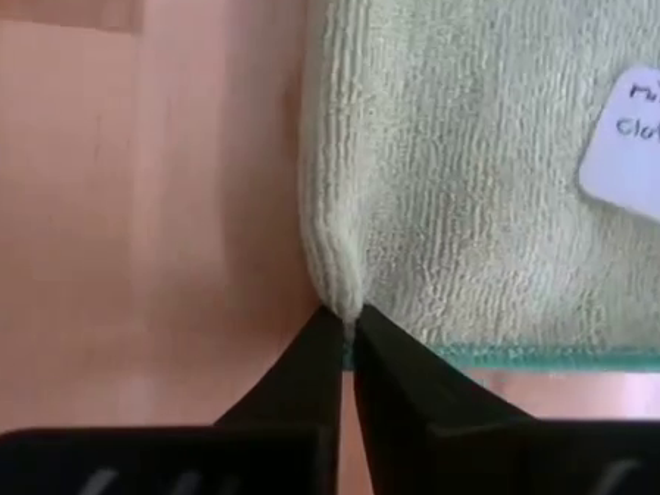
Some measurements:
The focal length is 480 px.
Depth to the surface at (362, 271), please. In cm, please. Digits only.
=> 11.2
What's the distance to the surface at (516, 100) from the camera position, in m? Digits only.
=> 0.118
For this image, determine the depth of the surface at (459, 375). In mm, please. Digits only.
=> 72
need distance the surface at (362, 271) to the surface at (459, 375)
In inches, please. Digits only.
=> 1.7
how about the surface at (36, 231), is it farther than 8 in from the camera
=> no
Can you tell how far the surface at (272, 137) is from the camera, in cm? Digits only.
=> 10.7
